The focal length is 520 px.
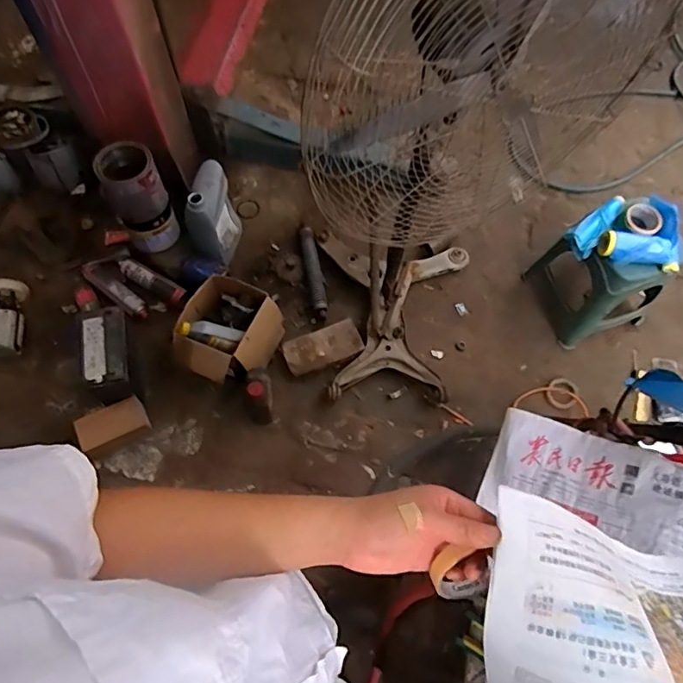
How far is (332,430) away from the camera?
155.3 cm

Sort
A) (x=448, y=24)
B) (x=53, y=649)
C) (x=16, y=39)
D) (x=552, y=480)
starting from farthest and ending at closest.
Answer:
(x=16, y=39) → (x=448, y=24) → (x=552, y=480) → (x=53, y=649)

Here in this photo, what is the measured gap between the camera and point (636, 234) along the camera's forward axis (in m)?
1.41

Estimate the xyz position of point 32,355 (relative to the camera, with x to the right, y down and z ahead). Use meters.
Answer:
(-0.980, 0.048, 1.642)

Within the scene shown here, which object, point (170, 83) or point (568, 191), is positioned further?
point (568, 191)

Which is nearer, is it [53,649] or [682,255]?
[53,649]

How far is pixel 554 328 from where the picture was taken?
1.70 meters

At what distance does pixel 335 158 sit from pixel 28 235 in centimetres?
120.2

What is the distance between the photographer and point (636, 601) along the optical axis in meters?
0.41

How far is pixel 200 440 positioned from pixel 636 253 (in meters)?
1.29

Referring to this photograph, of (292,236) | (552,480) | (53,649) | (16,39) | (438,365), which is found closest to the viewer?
(53,649)

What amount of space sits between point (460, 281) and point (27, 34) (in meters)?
2.02

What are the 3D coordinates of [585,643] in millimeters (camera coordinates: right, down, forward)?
(175, 218, 368)

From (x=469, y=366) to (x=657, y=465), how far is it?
0.96 meters

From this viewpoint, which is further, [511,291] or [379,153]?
[511,291]

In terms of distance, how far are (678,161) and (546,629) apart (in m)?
2.13

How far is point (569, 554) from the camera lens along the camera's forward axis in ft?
1.30

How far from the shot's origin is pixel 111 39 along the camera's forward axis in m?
1.31

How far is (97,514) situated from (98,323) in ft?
3.91

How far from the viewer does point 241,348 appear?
148.9cm

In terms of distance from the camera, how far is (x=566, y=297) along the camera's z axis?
1.77 metres

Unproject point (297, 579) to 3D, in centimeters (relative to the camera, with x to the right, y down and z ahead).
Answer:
(-3.7, 20.0, 42.8)

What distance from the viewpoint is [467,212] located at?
122.8cm
